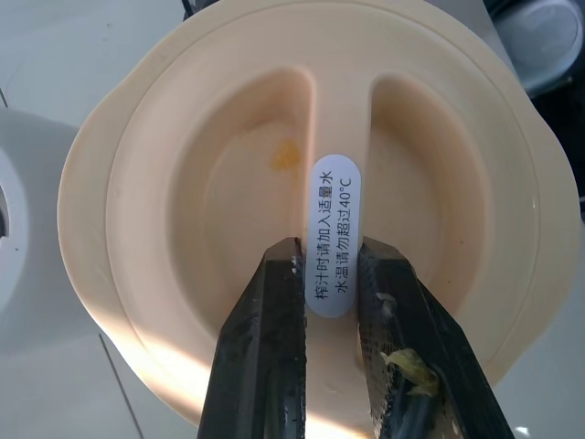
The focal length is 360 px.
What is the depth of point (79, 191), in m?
0.099
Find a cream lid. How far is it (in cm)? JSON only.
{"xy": [183, 183], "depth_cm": 10.4}
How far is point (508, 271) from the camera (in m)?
0.101
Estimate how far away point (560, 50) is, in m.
0.342
